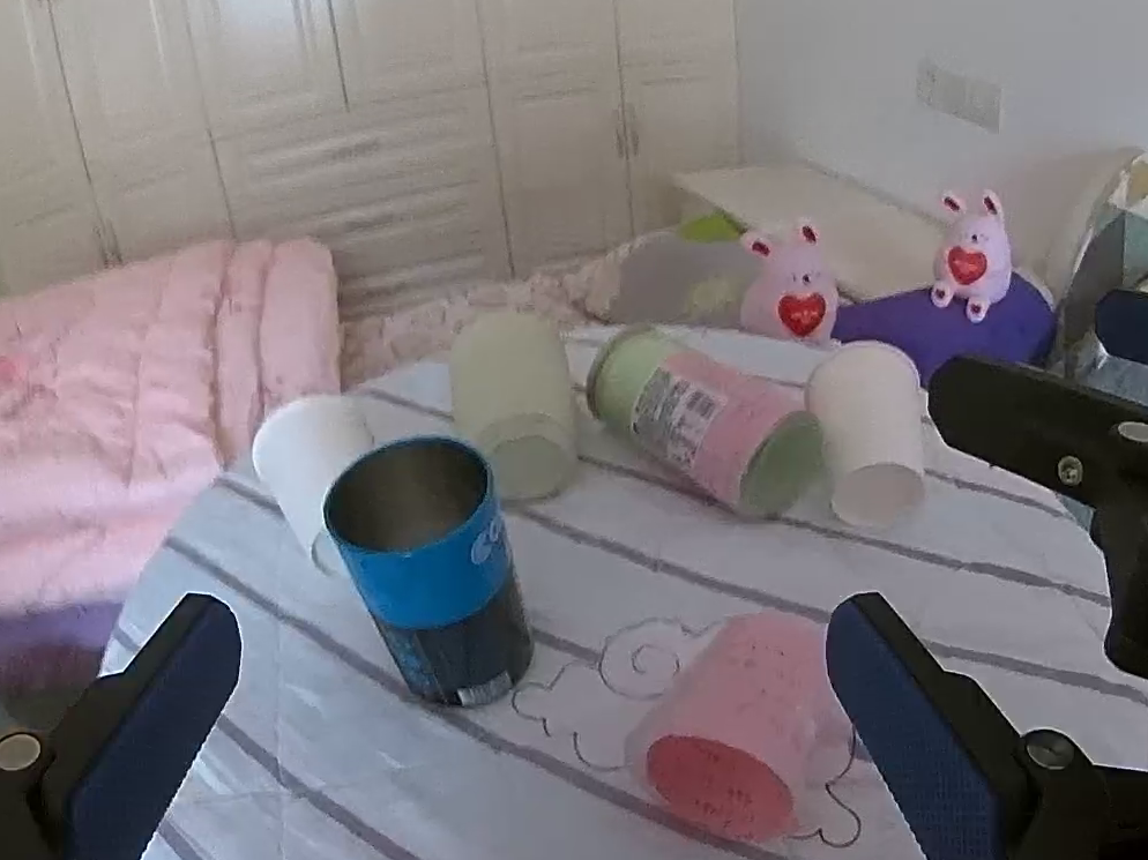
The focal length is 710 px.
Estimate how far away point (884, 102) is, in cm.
141.6
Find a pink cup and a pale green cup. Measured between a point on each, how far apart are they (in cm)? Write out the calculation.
Pink cup: pixel (736, 727), depth ≈ 21.0 cm
Pale green cup: pixel (516, 404), depth ≈ 39.2 cm
Gap across the image ≈ 12.9 cm
Depth gap = 39.2 − 21.0 = 18.2 cm
Straight-line distance = √(gap across the image² + depth gap²) = √(12.9² + 18.2²) = 22.3 cm
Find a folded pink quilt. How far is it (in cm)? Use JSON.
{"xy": [72, 445], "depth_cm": 81.6}
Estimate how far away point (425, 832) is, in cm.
24.0
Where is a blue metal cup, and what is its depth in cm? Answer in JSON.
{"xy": [430, 571], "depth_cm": 24.4}
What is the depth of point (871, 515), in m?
0.349
